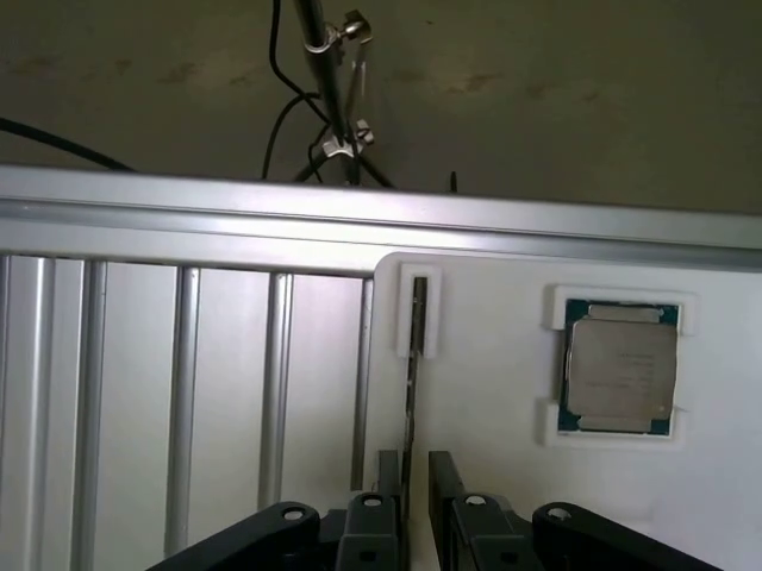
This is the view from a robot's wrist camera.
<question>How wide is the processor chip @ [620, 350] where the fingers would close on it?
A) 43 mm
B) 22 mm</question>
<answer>A) 43 mm</answer>
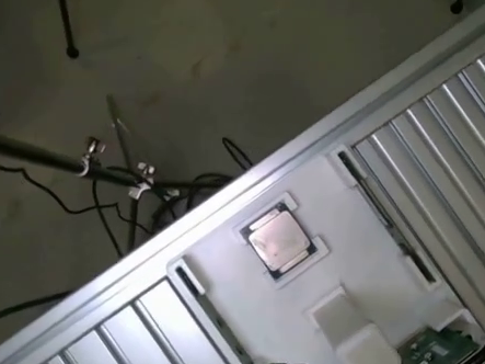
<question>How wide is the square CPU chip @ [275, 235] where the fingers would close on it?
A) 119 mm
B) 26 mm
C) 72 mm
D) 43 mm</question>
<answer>D) 43 mm</answer>
